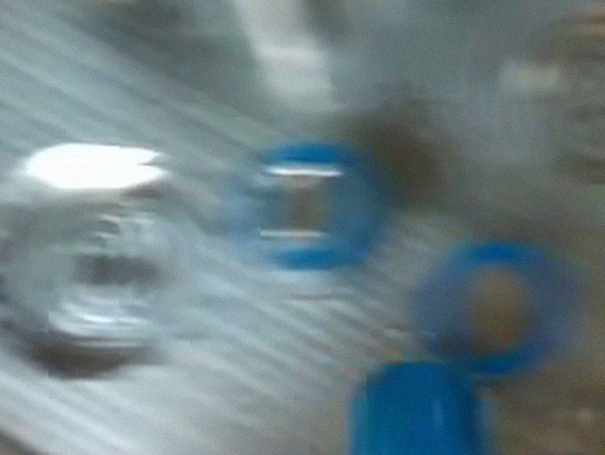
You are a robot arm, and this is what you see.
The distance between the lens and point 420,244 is 229 millimeters.
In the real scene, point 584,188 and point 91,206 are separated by 86 millimeters, point to point.
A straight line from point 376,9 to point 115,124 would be 50 millimeters long.
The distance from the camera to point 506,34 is 234 millimeters.
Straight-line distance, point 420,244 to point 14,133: 75 millimeters.
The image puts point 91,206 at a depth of 238 millimeters.
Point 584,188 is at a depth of 228 millimeters.
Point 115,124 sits 239 millimeters from the camera.
